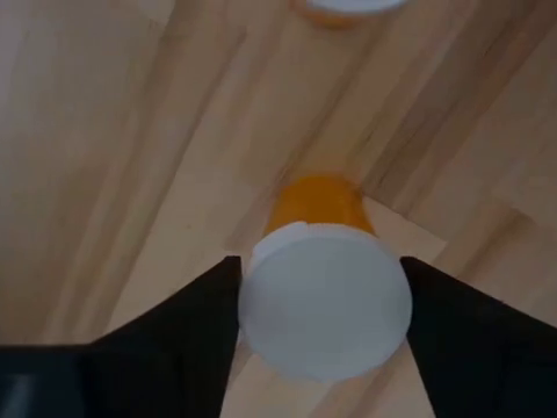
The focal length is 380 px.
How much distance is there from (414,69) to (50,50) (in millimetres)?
133

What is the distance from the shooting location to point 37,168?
15.7cm

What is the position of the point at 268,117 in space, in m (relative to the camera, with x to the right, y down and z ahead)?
(-0.004, -0.035, 0.143)

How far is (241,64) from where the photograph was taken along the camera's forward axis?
0.449 feet

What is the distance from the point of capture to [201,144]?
0.488 ft

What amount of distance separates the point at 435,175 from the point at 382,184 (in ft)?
0.069

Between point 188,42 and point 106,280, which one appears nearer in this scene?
point 188,42

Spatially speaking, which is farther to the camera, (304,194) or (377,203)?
(377,203)

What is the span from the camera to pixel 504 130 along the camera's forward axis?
138mm

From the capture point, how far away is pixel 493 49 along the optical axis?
0.422ft

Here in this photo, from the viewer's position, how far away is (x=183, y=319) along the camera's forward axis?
6.8 cm

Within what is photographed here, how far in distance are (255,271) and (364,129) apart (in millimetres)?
79

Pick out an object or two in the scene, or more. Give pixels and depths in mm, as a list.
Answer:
- orange bottle (316,251): 86 mm

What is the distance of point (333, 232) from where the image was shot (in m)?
0.086

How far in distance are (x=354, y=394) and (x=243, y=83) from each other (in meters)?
0.158

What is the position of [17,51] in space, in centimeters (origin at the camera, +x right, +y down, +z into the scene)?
(-9.6, -5.8, 14.1)

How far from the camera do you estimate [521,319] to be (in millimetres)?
68

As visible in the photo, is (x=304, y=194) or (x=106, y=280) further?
(x=106, y=280)
